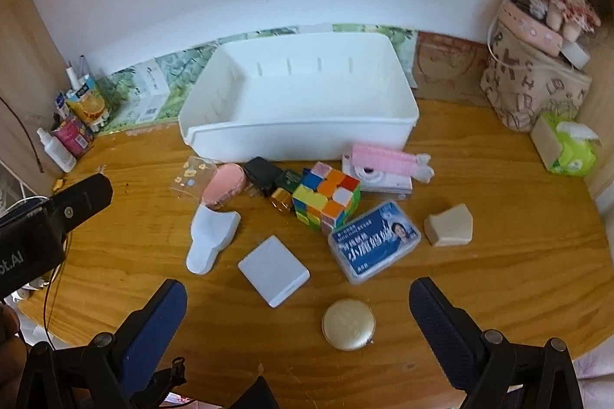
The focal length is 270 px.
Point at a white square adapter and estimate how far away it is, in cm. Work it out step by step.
Location: (274, 276)
Edges: (254, 248), (293, 293)
Apparent size = √((293 − 254)² + (293 − 248)²) = 60 px
Real size ≈ 6.3 cm
Distance from the camera = focal length × real size / apparent size = 270 × 6.3 / 60 = 28.4 cm
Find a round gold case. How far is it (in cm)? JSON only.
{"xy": [348, 324], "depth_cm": 24.6}
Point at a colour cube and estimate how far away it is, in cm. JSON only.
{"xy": [326, 196], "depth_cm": 27.9}
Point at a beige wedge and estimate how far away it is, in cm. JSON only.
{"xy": [449, 227], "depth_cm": 27.5}
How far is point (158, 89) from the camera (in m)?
0.520
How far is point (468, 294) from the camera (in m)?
0.255
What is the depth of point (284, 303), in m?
0.279
